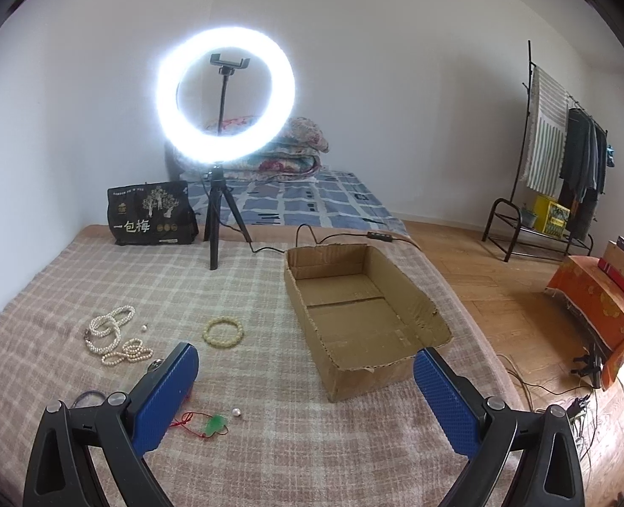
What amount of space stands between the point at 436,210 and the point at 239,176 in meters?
1.476

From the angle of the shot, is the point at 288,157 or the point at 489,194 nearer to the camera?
the point at 288,157

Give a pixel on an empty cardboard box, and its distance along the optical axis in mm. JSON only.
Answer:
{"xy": [361, 309], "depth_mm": 403}

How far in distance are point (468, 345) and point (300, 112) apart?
1.611m

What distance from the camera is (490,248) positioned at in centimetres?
162.0

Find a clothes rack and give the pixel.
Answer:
[564,144]

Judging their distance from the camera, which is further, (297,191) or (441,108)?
(441,108)

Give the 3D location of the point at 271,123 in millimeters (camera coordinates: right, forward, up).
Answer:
(-70, 416, 230)

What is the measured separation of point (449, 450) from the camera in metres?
0.191

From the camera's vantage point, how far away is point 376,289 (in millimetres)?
451

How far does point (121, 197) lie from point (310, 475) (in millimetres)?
665

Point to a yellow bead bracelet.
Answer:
[222,333]

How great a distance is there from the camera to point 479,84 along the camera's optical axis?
134.4 centimetres

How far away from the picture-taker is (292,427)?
0.226 meters

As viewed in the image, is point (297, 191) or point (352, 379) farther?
point (297, 191)

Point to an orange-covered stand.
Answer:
(598, 305)

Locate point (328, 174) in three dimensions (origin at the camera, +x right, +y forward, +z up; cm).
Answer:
(10.4, 152.4, 48.0)

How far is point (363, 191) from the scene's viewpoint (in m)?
1.220

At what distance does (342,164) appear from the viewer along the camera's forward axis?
66.51 inches

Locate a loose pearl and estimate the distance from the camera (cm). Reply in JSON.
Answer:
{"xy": [237, 413], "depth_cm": 23.2}

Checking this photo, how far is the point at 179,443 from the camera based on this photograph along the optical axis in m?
0.186

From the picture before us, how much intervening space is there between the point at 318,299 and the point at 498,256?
1.706m
